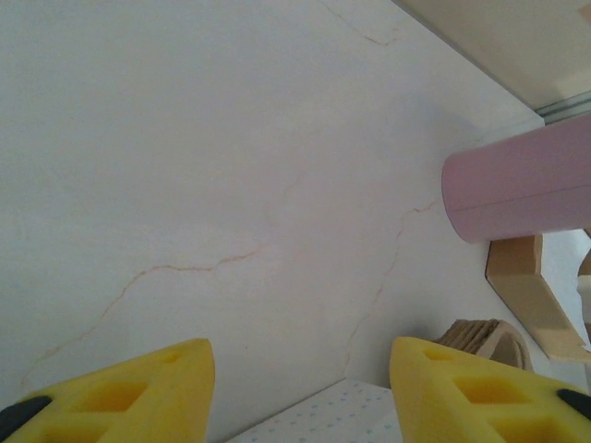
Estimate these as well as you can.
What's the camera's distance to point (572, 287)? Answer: The camera is 20.2 in from point (572, 287).
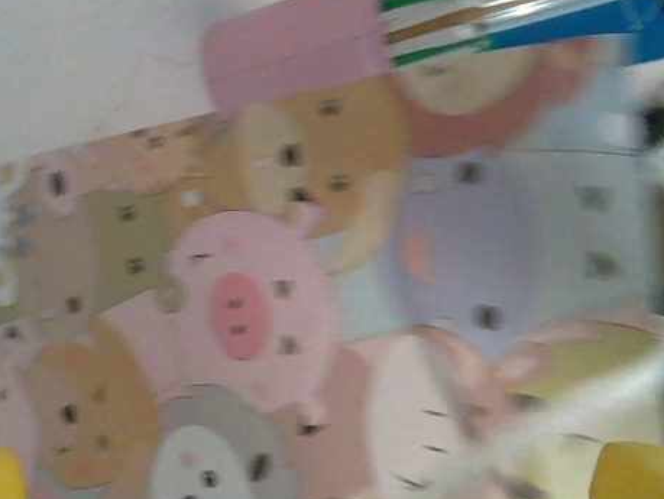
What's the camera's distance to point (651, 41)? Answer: The camera is 30.8 in from point (651, 41).
